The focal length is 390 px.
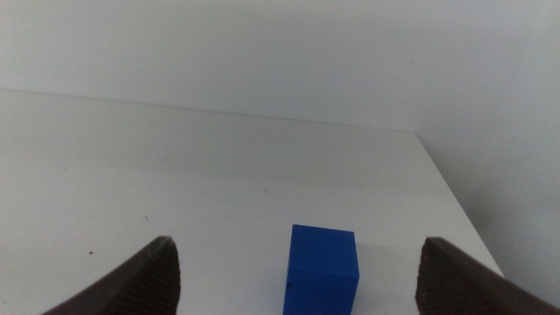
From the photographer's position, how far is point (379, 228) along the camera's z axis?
0.398m

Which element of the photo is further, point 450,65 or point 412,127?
point 412,127

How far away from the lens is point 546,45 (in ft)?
1.808

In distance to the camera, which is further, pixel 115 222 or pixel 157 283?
pixel 115 222

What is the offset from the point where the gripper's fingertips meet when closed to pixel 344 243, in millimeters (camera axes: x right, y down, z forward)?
(44, 30, 172)

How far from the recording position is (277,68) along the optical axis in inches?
24.32

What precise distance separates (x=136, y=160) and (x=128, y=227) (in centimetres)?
13.6

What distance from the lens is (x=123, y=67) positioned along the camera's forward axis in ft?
2.070

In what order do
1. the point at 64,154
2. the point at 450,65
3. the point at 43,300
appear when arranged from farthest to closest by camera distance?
1. the point at 450,65
2. the point at 64,154
3. the point at 43,300

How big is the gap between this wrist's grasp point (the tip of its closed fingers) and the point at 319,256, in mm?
163

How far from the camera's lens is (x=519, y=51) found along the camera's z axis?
1.931ft

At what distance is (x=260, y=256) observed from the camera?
346 mm

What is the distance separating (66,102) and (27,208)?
12.19 inches

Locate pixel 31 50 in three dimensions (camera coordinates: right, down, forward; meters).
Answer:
(-0.382, -0.172, 0.625)

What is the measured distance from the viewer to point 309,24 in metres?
0.585

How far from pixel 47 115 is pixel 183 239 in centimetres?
36.9

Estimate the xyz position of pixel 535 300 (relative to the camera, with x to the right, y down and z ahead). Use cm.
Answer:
(5.4, 2.9, 8.1)

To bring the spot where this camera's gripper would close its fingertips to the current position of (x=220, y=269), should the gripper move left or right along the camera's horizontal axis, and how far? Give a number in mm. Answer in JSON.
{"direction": "left", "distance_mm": 51}

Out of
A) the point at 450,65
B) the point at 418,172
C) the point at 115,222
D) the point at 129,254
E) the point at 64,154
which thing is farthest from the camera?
the point at 450,65

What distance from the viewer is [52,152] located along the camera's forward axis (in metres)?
0.484

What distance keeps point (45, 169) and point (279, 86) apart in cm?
34.8

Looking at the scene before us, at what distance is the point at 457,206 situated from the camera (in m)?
0.445

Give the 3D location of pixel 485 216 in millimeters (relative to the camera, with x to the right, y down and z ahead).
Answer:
(355, 96, 669)

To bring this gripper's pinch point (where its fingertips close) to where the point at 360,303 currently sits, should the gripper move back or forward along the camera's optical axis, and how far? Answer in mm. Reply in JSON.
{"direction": "forward", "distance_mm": 189}

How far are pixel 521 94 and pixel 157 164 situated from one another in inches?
21.21

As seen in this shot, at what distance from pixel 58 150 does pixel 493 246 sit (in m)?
0.654

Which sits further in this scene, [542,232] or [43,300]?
[542,232]
